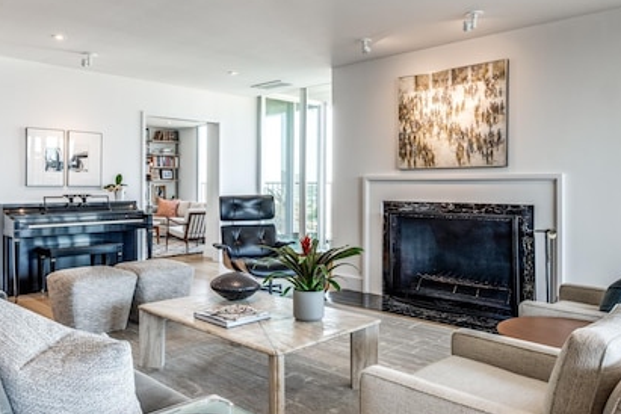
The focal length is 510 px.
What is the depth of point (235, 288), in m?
3.336
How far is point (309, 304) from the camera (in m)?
2.906
